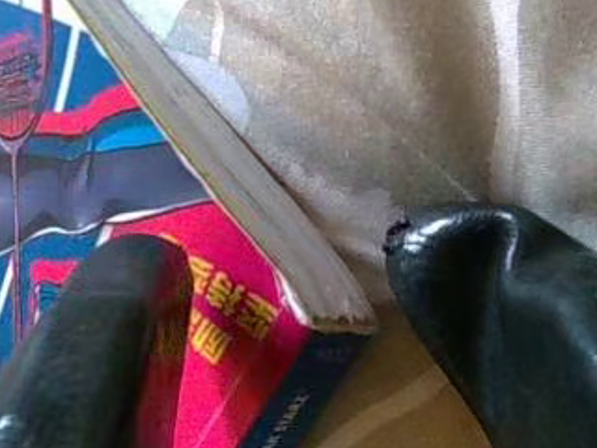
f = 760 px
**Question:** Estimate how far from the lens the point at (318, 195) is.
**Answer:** 10.5 cm

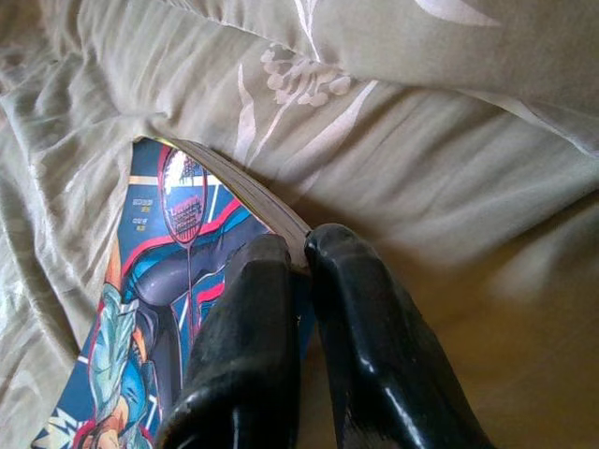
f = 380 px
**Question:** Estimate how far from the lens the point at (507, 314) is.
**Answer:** 11.4 cm

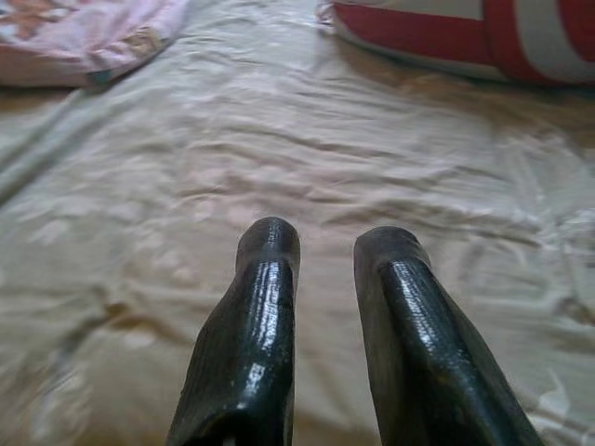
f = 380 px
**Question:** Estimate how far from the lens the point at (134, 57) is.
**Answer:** 55.0 cm

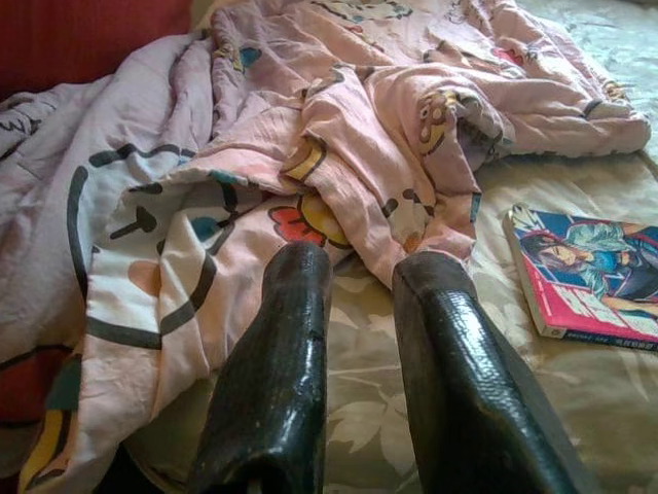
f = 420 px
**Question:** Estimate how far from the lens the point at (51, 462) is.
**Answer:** 21.6 cm

